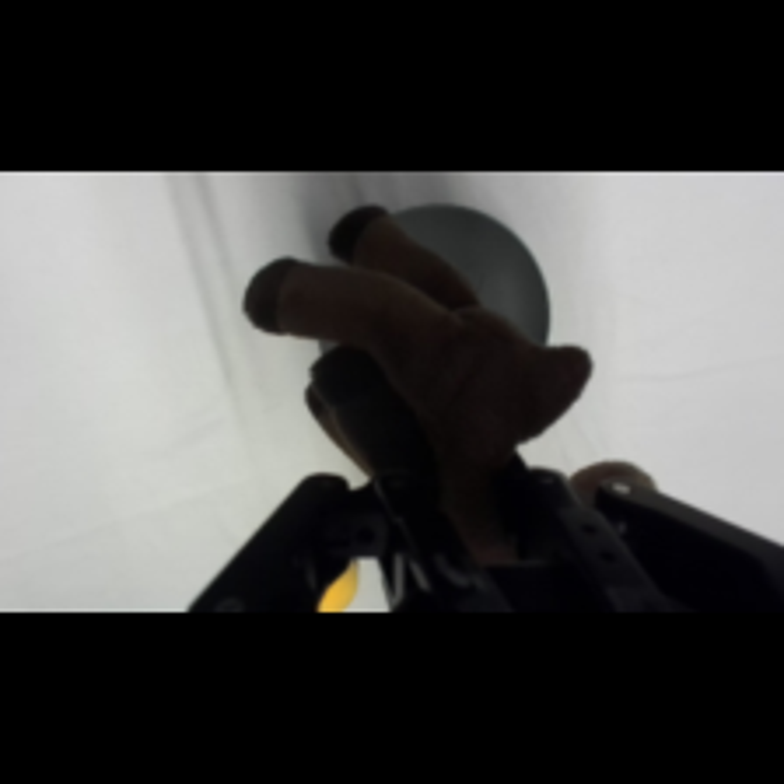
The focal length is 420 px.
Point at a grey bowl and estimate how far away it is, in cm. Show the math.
Pixel: (498, 271)
Endpoints: (431, 205), (548, 316)
Span in pixels = sqrt((548 - 431)**2 + (316 - 205)**2) = 161 px
Actual span ~ 12.0 cm
Distance from the camera = focal length * actual span / span in pixels = 420 * 12.0 / 161 = 31.3 cm
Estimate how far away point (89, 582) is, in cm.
42.2
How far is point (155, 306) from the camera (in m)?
0.358
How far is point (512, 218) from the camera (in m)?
0.360
